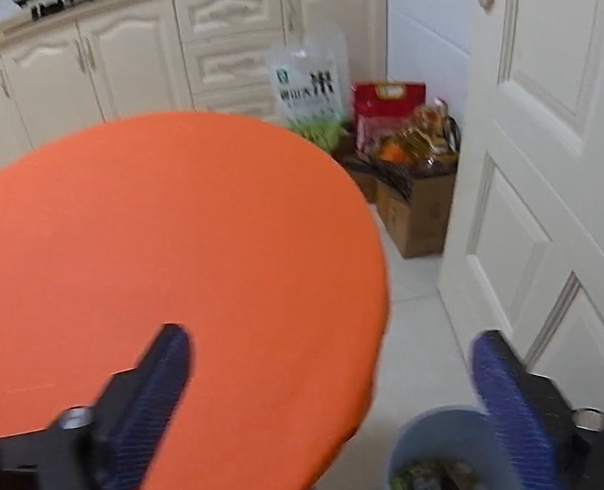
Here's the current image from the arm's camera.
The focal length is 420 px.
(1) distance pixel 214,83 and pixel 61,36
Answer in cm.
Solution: Approx. 67.1 centimetres.
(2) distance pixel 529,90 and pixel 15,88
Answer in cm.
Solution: Approx. 183.3 centimetres.
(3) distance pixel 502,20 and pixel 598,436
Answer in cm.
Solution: Approx. 65.3 centimetres.
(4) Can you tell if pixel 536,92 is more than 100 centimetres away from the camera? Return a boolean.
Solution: False
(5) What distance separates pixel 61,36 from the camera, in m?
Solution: Approx. 1.331 metres.
